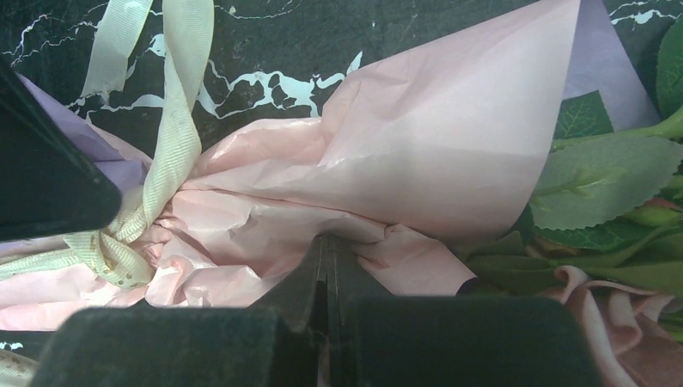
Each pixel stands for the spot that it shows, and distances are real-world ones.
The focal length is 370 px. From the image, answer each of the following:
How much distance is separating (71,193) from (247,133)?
0.058 meters

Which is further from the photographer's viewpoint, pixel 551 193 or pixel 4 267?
pixel 4 267

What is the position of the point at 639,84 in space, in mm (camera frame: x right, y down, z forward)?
(98, -36, 123)

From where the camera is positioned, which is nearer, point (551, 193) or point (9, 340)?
point (551, 193)

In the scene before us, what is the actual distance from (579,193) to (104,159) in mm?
156

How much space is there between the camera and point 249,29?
0.163 metres

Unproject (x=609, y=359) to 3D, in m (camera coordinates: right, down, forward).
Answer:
(0.063, 0.039, 0.088)

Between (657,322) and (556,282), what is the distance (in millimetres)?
24

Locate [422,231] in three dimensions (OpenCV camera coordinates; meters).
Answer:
(0.025, 0.012, 0.118)

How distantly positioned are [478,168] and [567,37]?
0.117 ft

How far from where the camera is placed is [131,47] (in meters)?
0.182

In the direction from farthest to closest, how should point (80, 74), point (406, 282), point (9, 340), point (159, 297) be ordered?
point (9, 340) → point (80, 74) → point (159, 297) → point (406, 282)

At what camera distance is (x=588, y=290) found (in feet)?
0.313

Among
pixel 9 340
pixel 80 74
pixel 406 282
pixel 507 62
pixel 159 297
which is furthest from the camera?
pixel 9 340

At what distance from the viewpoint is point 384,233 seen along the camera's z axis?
0.402ft

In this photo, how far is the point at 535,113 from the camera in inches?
3.42

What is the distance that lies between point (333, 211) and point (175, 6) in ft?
0.384

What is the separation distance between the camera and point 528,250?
0.110 m

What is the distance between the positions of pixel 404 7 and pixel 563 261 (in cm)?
10.6

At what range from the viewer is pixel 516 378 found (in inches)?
1.17

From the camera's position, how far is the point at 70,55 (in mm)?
195

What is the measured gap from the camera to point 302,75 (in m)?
0.158
